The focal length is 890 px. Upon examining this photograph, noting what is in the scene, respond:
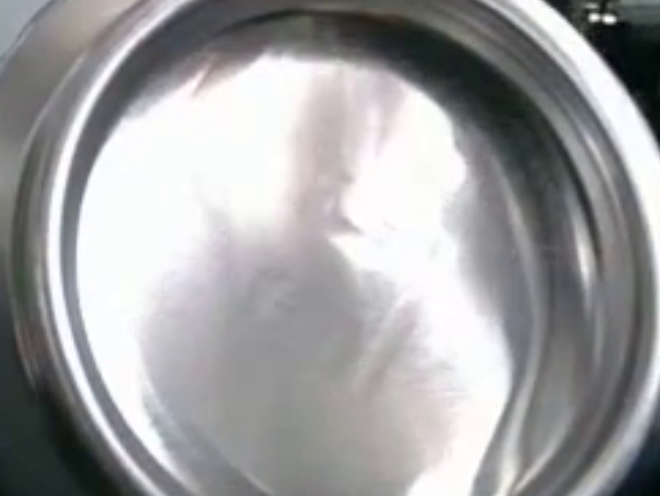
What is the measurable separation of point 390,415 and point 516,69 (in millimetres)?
33

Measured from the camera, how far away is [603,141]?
0.08 meters

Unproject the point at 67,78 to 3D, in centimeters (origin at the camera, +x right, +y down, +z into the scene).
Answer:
(-2.2, -1.4, 7.2)

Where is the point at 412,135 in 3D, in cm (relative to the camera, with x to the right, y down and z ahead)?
(0.7, -1.0, 8.2)

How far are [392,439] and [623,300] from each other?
0.02 metres

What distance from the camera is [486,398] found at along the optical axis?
0.257 feet

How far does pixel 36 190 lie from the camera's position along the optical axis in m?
0.07

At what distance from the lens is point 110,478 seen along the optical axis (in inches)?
2.56

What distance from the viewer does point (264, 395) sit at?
0.07m

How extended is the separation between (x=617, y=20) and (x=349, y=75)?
146.89 inches

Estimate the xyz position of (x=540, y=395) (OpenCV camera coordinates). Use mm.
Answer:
(17, 12, 78)

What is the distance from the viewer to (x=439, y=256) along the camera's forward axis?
0.08m

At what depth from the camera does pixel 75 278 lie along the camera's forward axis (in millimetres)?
70

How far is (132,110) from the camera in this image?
0.242ft

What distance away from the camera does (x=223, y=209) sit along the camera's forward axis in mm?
76
